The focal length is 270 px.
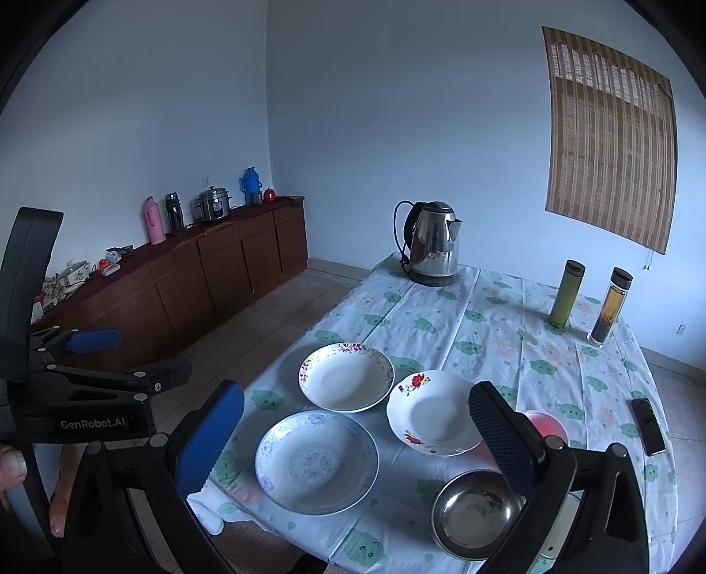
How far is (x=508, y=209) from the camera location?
1666mm

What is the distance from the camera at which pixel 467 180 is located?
1.726m

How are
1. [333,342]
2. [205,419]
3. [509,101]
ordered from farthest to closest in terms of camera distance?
[509,101] > [333,342] > [205,419]

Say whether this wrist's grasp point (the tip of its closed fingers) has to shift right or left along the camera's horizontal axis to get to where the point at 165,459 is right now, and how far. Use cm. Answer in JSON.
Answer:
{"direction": "left", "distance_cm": 6.1}

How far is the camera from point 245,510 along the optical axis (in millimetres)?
287

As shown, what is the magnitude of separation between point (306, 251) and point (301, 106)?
1535 mm

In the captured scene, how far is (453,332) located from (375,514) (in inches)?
17.80

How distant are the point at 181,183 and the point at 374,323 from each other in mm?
2131

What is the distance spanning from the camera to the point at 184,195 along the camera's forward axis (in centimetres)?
181.8

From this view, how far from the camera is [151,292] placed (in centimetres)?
144.4

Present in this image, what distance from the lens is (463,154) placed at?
1.638 meters

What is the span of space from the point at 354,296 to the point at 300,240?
2.107 metres

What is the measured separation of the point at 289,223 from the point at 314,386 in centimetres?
227.2

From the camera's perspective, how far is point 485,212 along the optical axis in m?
1.771

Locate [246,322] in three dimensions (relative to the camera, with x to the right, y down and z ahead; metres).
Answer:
(-0.889, 0.147, 2.084)

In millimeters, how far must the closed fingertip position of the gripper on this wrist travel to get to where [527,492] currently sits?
92

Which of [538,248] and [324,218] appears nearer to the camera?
[538,248]

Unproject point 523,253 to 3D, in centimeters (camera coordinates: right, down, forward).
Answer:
(127.3, -38.1, 174.6)

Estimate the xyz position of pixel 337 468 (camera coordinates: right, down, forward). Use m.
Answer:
(-0.026, 0.241, 0.346)

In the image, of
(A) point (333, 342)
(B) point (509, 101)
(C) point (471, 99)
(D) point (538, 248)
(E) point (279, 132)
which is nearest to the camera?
(A) point (333, 342)

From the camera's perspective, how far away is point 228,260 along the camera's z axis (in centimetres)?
198.0

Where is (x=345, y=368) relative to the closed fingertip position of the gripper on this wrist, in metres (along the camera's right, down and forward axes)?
(-0.021, 0.093, 0.402)

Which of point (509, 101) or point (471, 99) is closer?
point (509, 101)

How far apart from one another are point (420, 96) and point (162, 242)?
87.67 inches

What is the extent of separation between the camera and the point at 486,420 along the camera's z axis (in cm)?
9.7

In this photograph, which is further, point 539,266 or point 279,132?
point 279,132

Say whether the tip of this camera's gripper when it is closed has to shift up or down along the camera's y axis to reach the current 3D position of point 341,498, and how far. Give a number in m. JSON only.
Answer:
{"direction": "down", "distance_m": 0.222}
